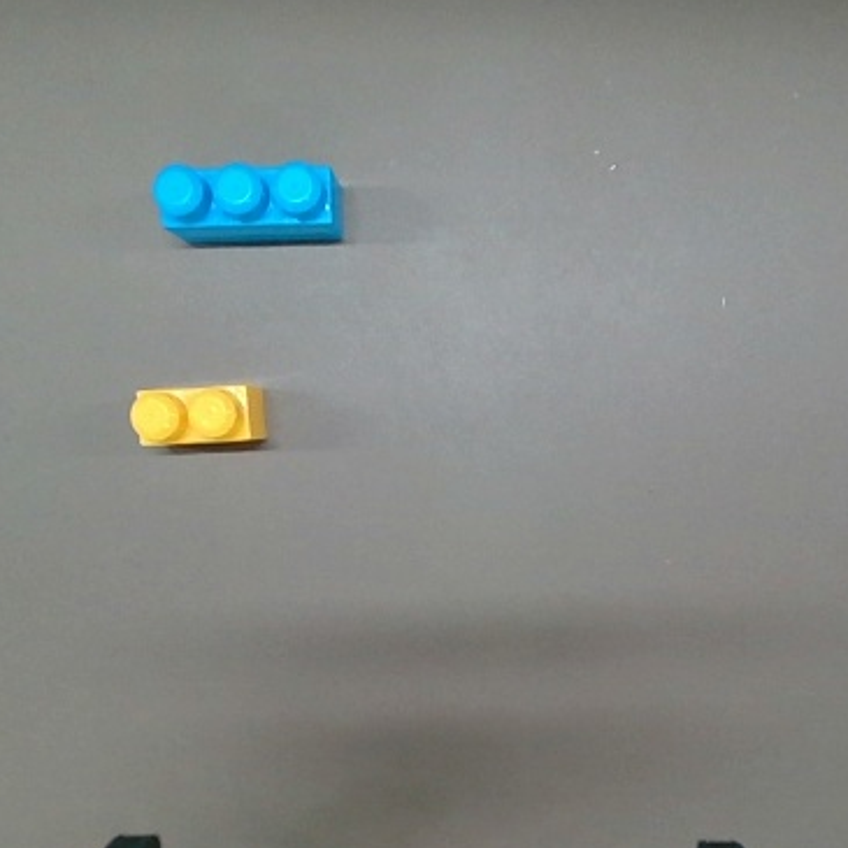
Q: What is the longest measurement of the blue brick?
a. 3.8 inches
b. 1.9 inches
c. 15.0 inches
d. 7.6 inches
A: a
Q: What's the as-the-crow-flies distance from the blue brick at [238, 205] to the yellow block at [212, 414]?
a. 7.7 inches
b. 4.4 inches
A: b
